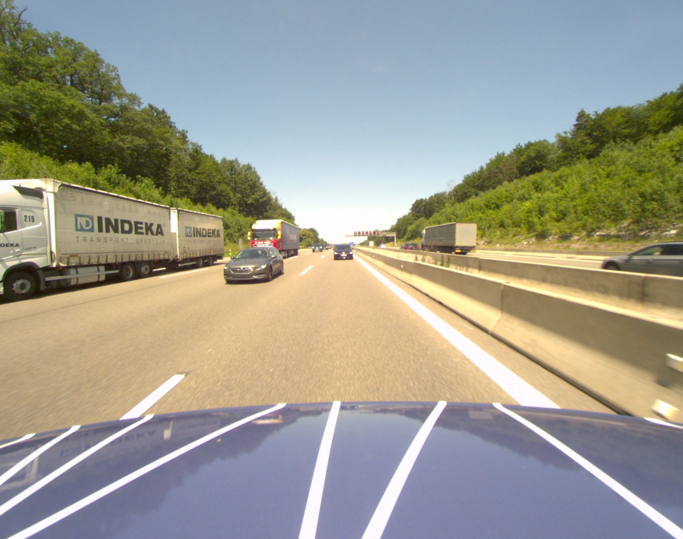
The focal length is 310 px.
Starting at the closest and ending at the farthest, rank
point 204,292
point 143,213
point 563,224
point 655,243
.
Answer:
point 204,292 < point 143,213 < point 655,243 < point 563,224

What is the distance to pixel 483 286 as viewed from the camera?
34.2ft

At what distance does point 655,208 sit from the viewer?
100 ft

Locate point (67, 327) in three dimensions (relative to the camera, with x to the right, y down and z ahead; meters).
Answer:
(-5.94, 1.25, 6.81)

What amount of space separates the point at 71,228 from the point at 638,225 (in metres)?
48.1

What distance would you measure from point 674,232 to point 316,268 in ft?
114

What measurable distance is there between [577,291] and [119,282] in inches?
675

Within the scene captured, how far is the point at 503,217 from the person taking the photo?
6557 centimetres

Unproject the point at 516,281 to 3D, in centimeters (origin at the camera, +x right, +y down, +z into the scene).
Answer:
(485, 30, 878)

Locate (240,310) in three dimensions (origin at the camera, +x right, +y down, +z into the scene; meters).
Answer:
(-2.60, 1.03, 8.07)

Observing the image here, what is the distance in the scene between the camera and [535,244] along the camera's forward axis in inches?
1907

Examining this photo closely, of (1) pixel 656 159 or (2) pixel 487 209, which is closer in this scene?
(1) pixel 656 159

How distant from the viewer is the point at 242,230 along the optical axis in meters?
70.5

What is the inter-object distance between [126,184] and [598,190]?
67.2 metres

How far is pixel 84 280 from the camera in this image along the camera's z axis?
12.2 meters

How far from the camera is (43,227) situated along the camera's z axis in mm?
10362

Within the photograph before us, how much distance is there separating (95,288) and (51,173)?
69.4 ft

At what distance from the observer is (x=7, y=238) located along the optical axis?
9166 mm

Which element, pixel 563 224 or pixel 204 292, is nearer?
pixel 204 292

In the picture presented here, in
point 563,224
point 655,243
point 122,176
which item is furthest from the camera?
point 563,224

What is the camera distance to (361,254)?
36.0 meters

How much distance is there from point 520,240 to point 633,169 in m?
17.1

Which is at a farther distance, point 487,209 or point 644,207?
point 487,209
